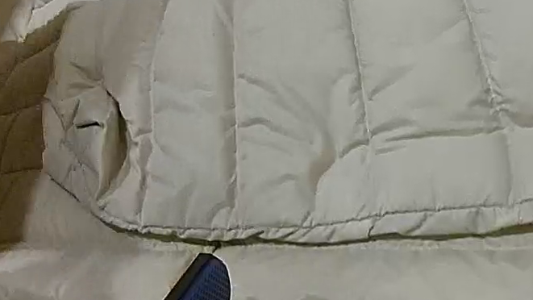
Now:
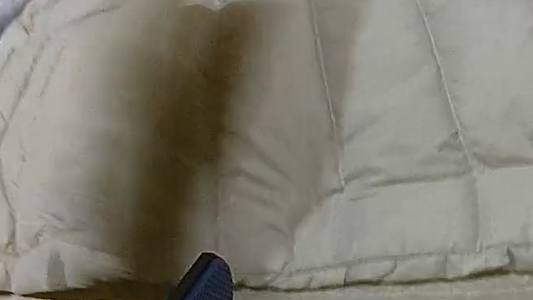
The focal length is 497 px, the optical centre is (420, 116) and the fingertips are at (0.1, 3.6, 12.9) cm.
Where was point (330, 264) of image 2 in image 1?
[354, 216]
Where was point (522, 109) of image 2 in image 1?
out of view
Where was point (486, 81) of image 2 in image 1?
[518, 40]
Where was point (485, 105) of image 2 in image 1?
[517, 63]
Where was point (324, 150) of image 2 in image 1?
[350, 101]
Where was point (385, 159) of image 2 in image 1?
[415, 112]
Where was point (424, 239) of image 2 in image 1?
[455, 193]
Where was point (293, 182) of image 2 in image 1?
[316, 133]
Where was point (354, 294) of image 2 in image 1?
[380, 247]
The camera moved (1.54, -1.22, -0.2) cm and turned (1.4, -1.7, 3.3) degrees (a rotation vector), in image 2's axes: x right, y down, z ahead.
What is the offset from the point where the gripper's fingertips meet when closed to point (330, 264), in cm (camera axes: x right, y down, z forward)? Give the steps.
Same point in image 1: (354, 216)
Lens distortion: small
With the camera's turn undone = (354, 216) rotated by (-1.4, 1.7, -3.3) degrees = (375, 232)
Shift in x = 375 - 330 = 45 px
Pixels from centre = 375 - 420 = -45 px
Depth = (focal length * move right - pixels from centre * move ahead) / shift = (497 * 1.54 - (-45) * (-0.2)) / 45 = (765.38 - 9) / 45 = 756.38 / 45 = 16.8 cm
Right of the camera ≈ -3.2 cm
Down from the camera ≈ 5.2 cm
From the fingertips = (right, down, depth) - fingertips = (-3.2, 5.2, 16.8) - (0.1, 3.6, 12.9) = (-3.3, 1.6, 3.9) cm
Between the fingers? no
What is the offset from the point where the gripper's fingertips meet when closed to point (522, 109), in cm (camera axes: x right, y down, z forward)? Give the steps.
Same point in image 1: out of view, so can't triangulate
Estimated depth ≈ 16.2 cm
Right of the camera = (x - centre x) * depth / focal length = (522 - 420) * 16.2 / 497 = 3.3 cm
Down from the camera = (y - centre y) * depth / focal length = (109 - 116) * 16.2 / 497 = -0.2 cm
From the fingertips = (right, down, depth) - fingertips = (3.3, -0.2, 16.2) - (0.1, 3.6, 12.9) = (3.2, -3.8, 3.3) cm
Between the fingers? no
